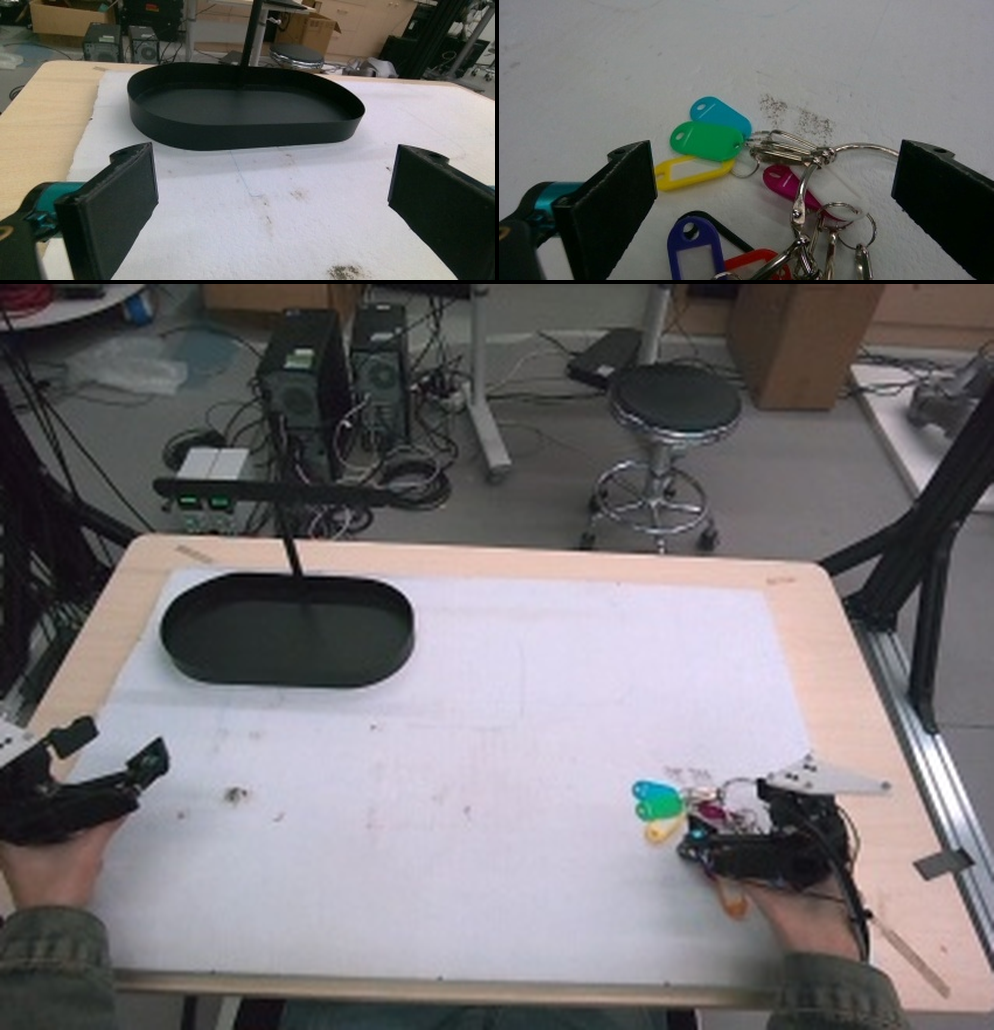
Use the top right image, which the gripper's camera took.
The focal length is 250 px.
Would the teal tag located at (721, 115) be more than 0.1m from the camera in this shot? yes
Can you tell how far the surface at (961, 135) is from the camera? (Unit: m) about 0.142m
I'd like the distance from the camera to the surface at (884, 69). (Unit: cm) about 17.5cm
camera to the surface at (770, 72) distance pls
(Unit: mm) about 183mm
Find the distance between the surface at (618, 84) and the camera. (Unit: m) about 0.191m
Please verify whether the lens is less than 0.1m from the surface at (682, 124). no
